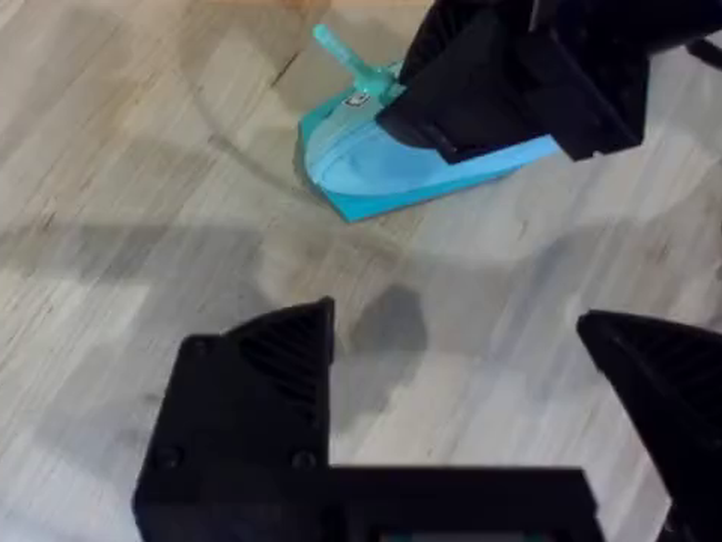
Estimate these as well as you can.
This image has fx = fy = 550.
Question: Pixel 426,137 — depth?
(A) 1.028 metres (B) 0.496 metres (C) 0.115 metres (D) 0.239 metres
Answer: D

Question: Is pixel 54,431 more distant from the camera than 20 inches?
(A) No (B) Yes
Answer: A

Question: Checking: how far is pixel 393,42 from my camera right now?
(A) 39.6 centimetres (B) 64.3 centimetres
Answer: A

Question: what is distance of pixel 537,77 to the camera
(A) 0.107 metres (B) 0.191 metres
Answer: B

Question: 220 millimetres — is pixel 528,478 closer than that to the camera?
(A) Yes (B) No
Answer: A

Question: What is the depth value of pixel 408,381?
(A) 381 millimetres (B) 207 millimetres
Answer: A

